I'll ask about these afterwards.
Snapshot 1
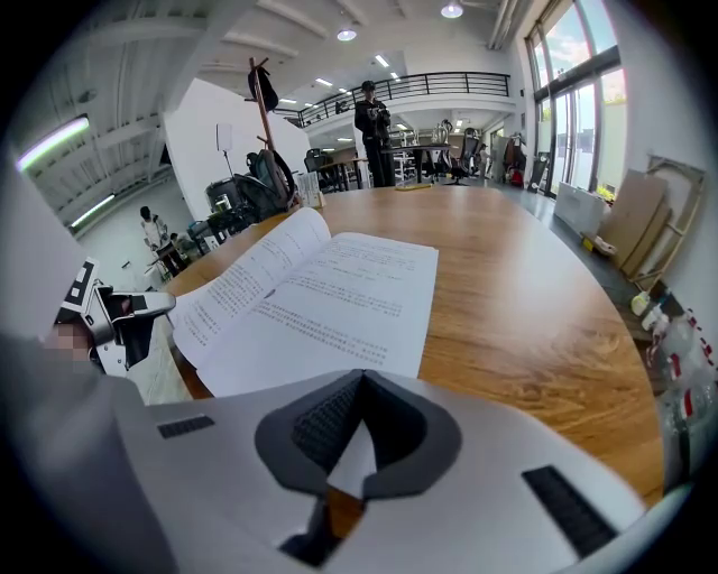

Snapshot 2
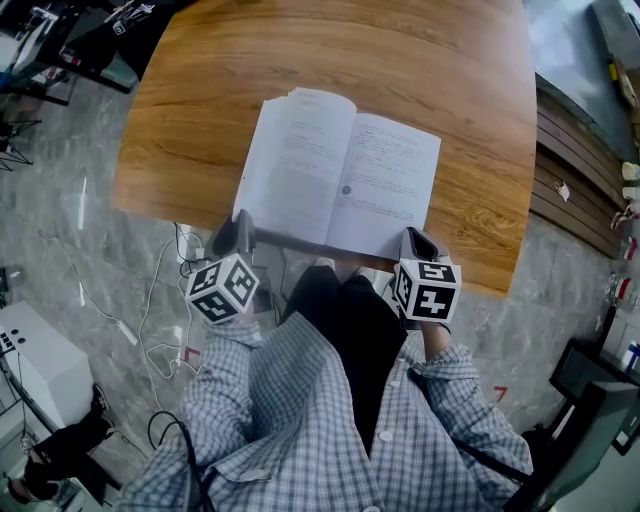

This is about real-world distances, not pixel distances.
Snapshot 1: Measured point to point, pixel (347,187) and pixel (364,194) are 326.5cm apart.
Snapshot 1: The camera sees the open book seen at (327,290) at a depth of 19.0cm.
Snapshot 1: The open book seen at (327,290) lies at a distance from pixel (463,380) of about 15.6cm.
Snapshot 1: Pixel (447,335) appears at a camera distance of 12.9cm.
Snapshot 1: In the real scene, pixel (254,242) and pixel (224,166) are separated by 330.0cm, point to point.
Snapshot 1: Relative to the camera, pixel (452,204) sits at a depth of 42.1cm.
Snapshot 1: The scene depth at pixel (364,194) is 71.3cm.
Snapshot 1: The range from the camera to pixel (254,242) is 43.0cm.
